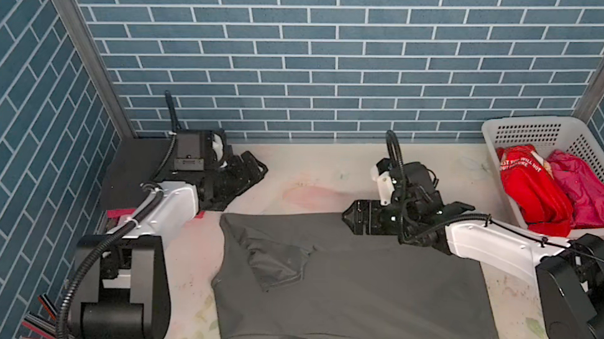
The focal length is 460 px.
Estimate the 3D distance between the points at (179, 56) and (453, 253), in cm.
77.2
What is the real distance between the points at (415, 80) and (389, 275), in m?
0.482
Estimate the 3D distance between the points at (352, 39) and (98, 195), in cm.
70.2
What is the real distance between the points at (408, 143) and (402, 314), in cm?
51.9
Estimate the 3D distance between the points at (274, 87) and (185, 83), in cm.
21.6
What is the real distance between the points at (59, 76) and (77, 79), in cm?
6.7
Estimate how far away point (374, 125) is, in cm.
122.9
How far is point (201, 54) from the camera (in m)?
1.059
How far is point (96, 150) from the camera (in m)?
1.104
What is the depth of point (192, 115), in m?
1.205
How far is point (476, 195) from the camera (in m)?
1.144
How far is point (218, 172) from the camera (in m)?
0.850
